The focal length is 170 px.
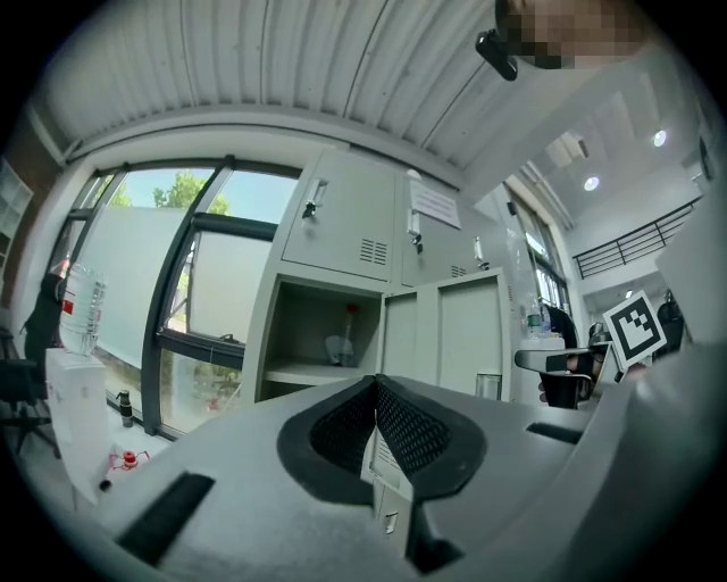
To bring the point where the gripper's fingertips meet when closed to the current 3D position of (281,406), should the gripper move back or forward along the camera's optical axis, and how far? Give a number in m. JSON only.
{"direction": "back", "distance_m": 0.038}

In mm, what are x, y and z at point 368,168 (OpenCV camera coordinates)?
(6, -404, 497)

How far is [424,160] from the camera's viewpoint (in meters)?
1.220

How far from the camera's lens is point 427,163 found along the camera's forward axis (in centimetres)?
123.4

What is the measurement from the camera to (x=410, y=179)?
551 mm

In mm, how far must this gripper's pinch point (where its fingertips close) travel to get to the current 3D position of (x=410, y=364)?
228

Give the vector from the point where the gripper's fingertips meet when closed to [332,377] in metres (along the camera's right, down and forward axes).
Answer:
(-0.087, 0.147, 0.254)

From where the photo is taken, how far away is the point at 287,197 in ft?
4.056

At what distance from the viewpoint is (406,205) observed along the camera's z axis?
0.502 meters

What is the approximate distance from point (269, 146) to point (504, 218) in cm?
259.8

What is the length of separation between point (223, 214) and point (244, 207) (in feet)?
0.600

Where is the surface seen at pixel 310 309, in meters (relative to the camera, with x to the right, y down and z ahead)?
(-0.224, 0.076, 0.664)

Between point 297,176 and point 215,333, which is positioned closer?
point 215,333

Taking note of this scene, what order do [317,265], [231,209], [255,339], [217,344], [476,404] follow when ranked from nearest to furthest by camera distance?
1. [476,404]
2. [255,339]
3. [317,265]
4. [217,344]
5. [231,209]

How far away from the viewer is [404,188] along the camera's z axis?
52.5 centimetres

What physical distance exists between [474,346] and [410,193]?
0.509 metres

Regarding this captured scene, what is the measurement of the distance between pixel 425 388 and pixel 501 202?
2.750 meters

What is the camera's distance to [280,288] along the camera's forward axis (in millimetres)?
366

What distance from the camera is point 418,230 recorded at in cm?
48.6

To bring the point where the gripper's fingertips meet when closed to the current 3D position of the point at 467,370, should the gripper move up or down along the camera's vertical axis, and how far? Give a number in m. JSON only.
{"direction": "down", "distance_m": 0.065}

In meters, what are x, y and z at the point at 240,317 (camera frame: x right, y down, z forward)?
(-0.857, 0.182, 1.003)

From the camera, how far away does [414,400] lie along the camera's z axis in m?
0.075

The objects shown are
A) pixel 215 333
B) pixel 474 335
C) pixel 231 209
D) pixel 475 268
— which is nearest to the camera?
pixel 474 335

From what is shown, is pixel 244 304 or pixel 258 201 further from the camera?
pixel 258 201

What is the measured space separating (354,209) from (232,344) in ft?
3.237

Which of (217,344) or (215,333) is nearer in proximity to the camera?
(217,344)

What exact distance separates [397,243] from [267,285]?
1.094 feet
